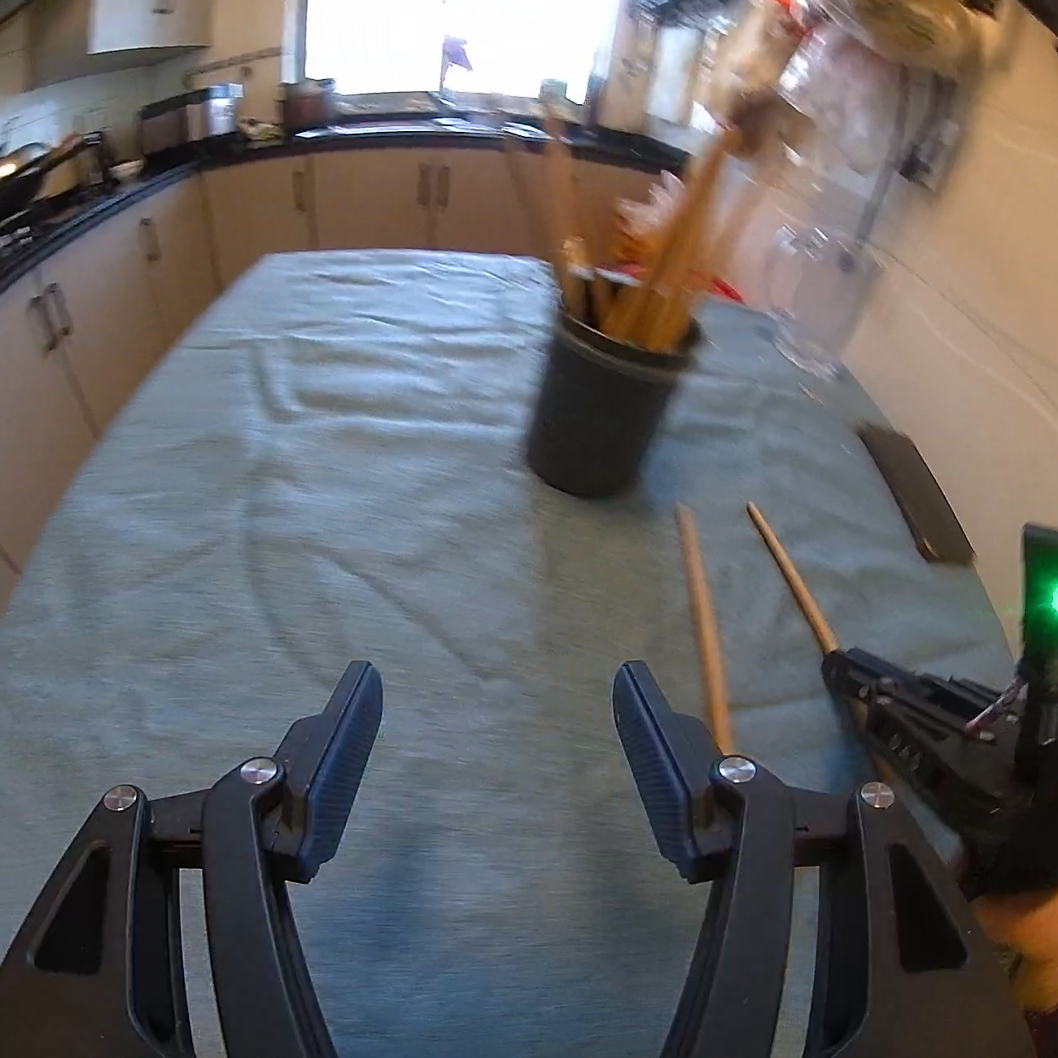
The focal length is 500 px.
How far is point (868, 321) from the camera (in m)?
0.535
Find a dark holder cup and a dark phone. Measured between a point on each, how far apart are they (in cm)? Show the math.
Dark holder cup: pixel (605, 391), depth ≈ 22.4 cm
Dark phone: pixel (925, 509), depth ≈ 31.7 cm
Offset in the image plane ≈ 32.3 cm
Depth offset = 31.7 - 22.4 = 9.3 cm
Distance = √(offset in the image plane² + depth offset²) = √(32.3² + 9.3²) = 33.6 cm
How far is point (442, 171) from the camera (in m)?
1.110
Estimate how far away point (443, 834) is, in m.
0.163
